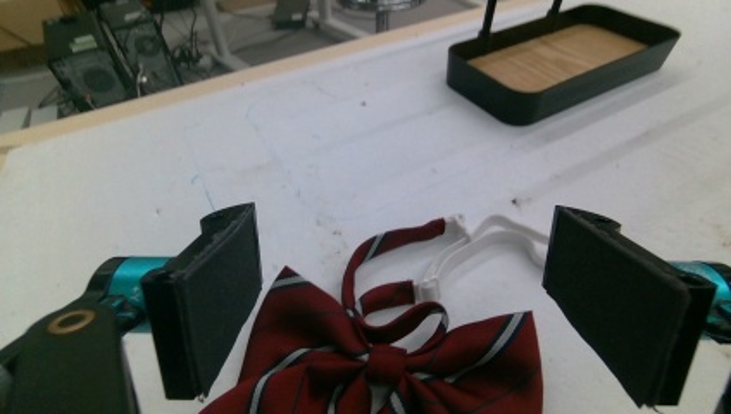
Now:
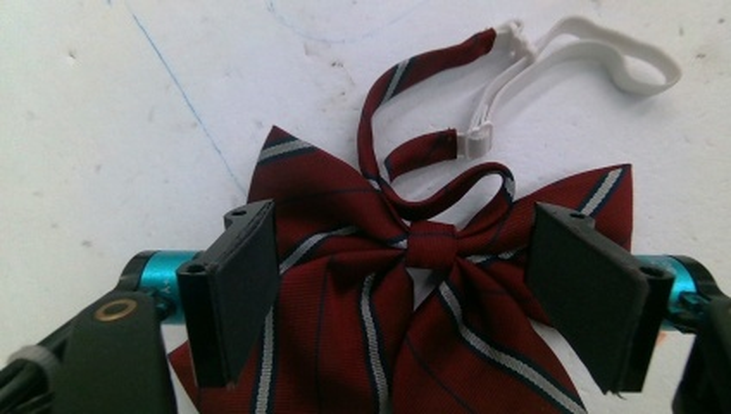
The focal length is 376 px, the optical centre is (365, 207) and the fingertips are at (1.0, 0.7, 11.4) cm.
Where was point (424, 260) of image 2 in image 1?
[380, 372]
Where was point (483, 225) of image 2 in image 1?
[425, 347]
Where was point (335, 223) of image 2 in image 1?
[317, 341]
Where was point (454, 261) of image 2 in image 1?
[402, 374]
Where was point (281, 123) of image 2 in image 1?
[291, 265]
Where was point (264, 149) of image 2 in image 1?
[276, 281]
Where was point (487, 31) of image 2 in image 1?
[439, 219]
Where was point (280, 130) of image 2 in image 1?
[288, 268]
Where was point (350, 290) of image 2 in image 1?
[322, 398]
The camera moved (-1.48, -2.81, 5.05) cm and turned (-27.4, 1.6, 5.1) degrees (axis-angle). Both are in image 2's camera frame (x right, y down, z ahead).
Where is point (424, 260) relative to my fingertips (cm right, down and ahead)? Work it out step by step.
Same point in image 1: (380, 372)
Lens distortion: small
With the camera's turn undone = (380, 372) rotated by (27.4, -1.6, -5.1) degrees = (374, 181)
Parallax in y = 181 − 260 = -79 px
Pixels from centre = 181 − 207 = -26 px
Depth = (focal length × move down − pixels from centre × move ahead) ÷ parallax = (376 × (-2.81) − (-26) × 5.05) ÷ (-79) = (-1056.56 − (-131.3)) ÷ (-79) = -925.26 ÷ (-79) = 11.7 cm
Right of the camera = (x − centre x) × depth ÷ focal length = (424 − 365) × 11.7 ÷ 376 = 1.8 cm
Down from the camera = (y − centre y) × depth ÷ focal length = (260 − 207) × 11.7 ÷ 376 = 1.6 cm
From the fingertips = (right, down, depth) − fingertips = (1.8, 1.6, 11.7) − (1.0, 0.7, 11.4) = (0.8, 0.9, 0.3) cm
Is that point where the fingertips would close? maybe
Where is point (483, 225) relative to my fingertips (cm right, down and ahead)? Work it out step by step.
Same point in image 1: (425, 347)
Lens distortion: small
With the camera's turn undone = (425, 347) rotated by (27.4, -1.6, -5.1) degrees = (415, 156)
Parallax in y = 156 − 225 = -69 px
Pixels from centre = 156 − 207 = -51 px
Depth = (focal length × move down − pixels from centre × move ahead) ÷ parallax = (376 × (-2.81) − (-51) × 5.05) ÷ (-69) = (-1056.56 − (-257.55)) ÷ (-69) = -799.01 ÷ (-69) = 11.6 cm
Right of the camera = (x − centre x) × depth ÷ focal length = (483 − 365) × 11.6 ÷ 376 = 3.6 cm
Down from the camera = (y − centre y) × depth ÷ focal length = (225 − 207) × 11.6 ÷ 376 = 0.6 cm
From the fingertips = (right, down, depth) − fingertips = (3.6, 0.6, 11.6) − (1.0, 0.7, 11.4) = (2.6, -0.1, 0.2) cm
Is that point where the fingertips would close? maybe
